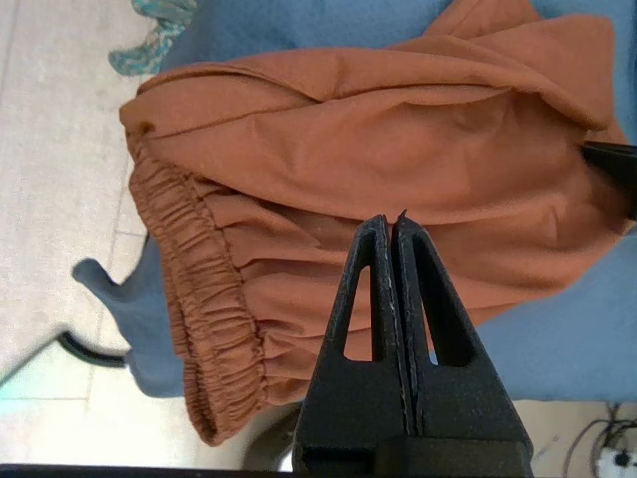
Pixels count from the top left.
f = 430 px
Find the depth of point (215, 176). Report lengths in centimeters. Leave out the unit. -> 28.2
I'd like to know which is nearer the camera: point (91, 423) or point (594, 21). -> point (594, 21)
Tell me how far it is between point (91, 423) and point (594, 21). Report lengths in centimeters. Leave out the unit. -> 95.0
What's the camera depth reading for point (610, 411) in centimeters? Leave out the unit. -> 120.4
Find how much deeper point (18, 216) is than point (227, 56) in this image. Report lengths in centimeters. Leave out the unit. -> 42.9
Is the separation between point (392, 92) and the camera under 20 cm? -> No
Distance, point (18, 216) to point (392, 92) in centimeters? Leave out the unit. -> 73.1
